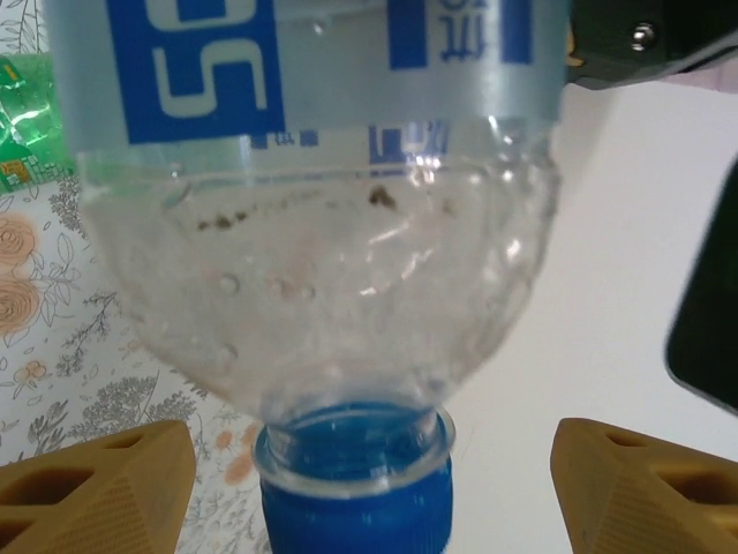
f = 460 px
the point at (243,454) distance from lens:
49.3 centimetres
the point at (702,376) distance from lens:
7.8 centimetres
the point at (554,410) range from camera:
65.7 centimetres
